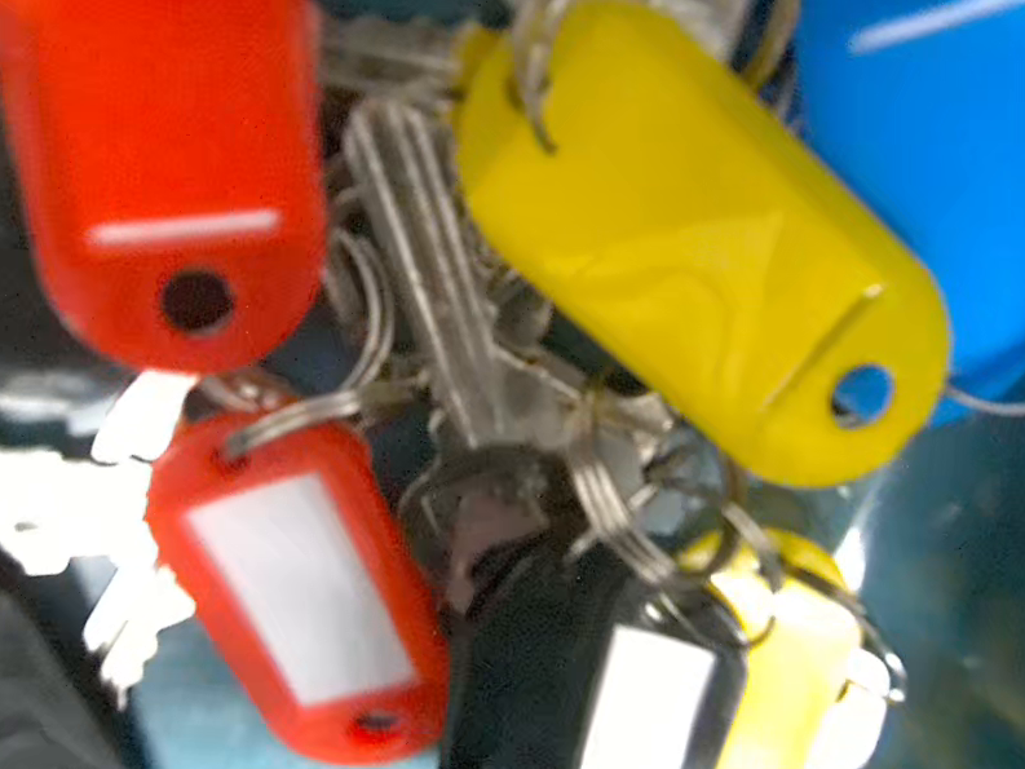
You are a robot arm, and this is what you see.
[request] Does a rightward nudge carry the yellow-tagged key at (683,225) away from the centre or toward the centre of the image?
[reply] away from the centre
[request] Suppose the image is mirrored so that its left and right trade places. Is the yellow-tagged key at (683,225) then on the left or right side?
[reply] left
